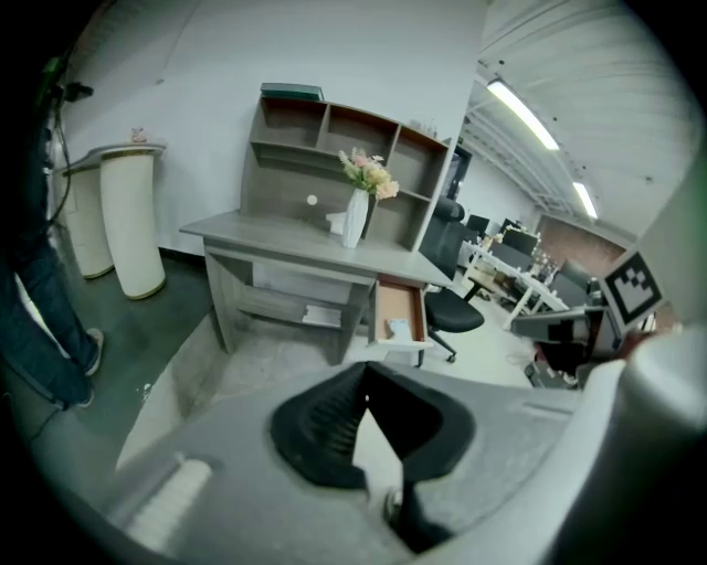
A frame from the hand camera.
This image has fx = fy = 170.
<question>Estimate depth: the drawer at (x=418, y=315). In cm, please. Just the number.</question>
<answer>61.2</answer>
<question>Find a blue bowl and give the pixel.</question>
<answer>No blue bowl visible</answer>
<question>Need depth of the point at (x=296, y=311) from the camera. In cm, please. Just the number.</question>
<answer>87.2</answer>
